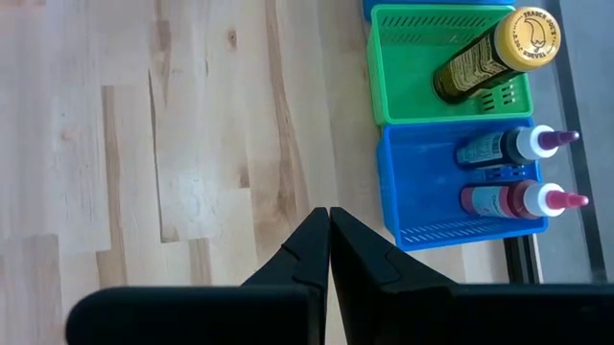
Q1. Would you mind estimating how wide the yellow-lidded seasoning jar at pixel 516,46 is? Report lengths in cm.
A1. approximately 4.5 centimetres

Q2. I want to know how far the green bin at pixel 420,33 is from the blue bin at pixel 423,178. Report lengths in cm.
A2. approximately 15.3 centimetres

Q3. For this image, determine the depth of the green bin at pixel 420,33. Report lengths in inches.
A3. approximately 12.8 inches

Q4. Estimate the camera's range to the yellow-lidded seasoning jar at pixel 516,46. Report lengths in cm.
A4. approximately 23.9 centimetres

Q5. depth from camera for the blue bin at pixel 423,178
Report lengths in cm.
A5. approximately 33.5 centimetres

